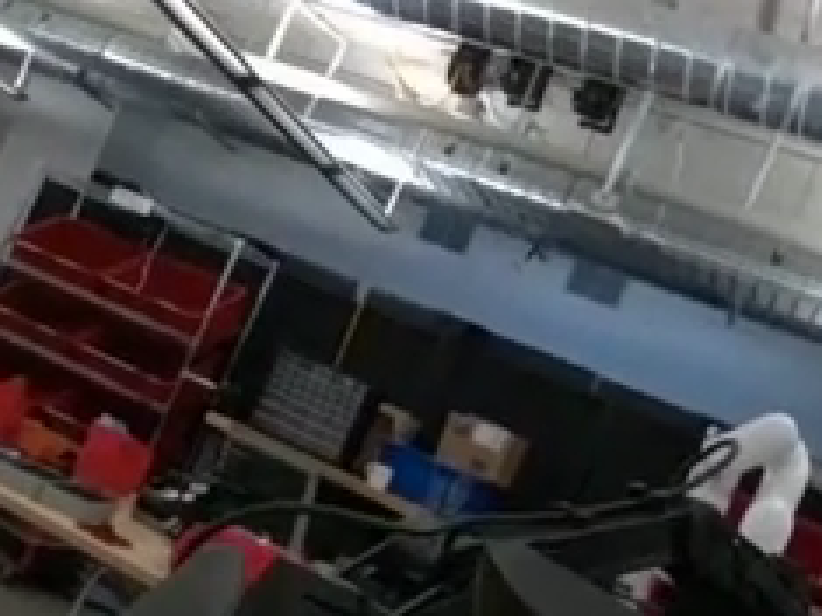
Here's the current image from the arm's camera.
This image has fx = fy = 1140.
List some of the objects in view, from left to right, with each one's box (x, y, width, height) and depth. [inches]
1. red storage bin: [14, 217, 126, 73]; 199.4 in
2. red storage bin: [73, 424, 81, 73]; 112.1 in
3. red storage bin: [101, 252, 151, 94]; 191.5 in
4. cardboard box: [437, 413, 91, 73]; 184.3 in

